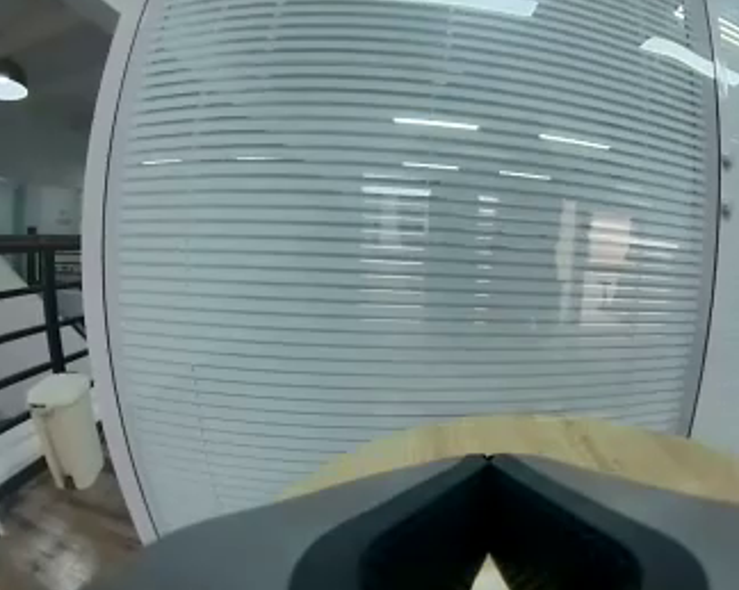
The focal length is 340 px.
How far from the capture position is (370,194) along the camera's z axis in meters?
0.502

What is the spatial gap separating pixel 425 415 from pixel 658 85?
0.712m

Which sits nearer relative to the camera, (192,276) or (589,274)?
(589,274)

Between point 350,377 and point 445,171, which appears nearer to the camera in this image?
point 445,171

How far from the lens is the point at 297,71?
49.2 centimetres

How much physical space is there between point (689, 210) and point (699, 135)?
0.495ft

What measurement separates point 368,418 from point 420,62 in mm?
568

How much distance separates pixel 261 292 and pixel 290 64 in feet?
1.175

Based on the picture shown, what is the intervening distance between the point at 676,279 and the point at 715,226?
0.137 meters

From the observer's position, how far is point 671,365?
464 mm

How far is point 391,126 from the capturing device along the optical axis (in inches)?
19.03

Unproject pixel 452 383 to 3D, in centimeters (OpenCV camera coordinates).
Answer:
(12.6, 14.2, 52.5)

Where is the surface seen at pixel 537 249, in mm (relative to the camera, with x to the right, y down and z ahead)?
(252, -69, 476)

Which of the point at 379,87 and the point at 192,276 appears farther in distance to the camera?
the point at 192,276

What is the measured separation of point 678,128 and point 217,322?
2.815 feet

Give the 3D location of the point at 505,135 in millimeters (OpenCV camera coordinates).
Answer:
(196, -245, 459)

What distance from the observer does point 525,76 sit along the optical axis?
439mm

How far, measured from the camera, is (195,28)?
50.4 centimetres

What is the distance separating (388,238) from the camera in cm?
50.7

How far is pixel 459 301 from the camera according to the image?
1.657 feet

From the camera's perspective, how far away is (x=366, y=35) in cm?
46.9
